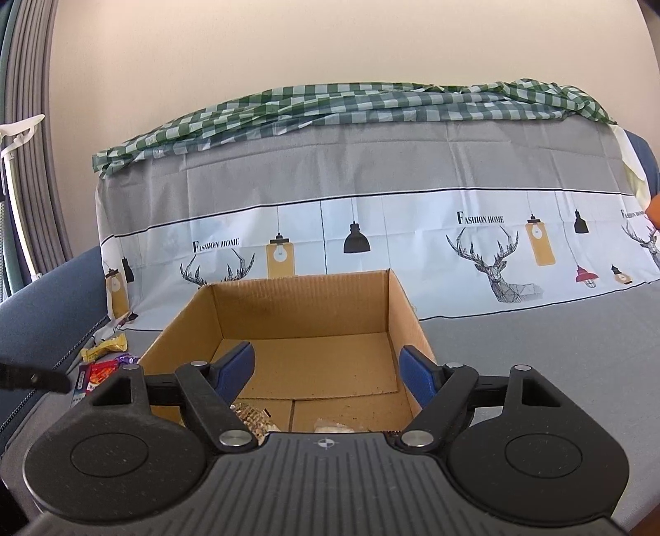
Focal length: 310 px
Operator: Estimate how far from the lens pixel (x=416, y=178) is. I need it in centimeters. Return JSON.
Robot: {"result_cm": 65.1}
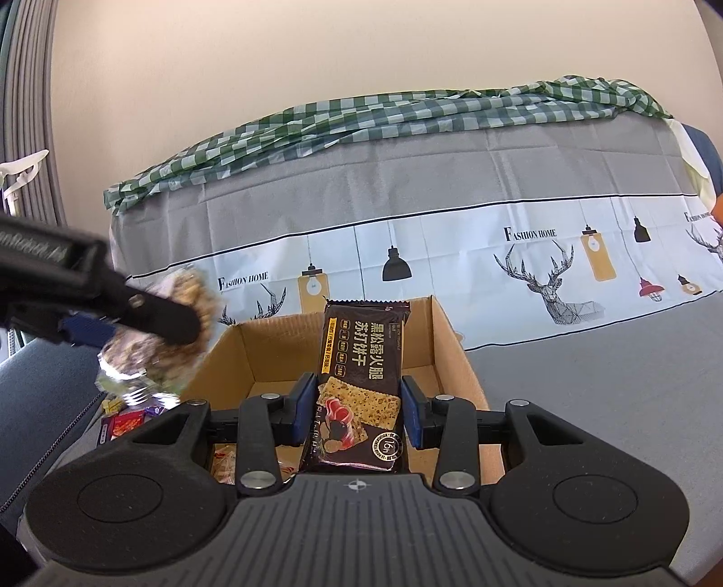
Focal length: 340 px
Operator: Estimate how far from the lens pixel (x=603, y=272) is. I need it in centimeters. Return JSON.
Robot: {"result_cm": 57.5}
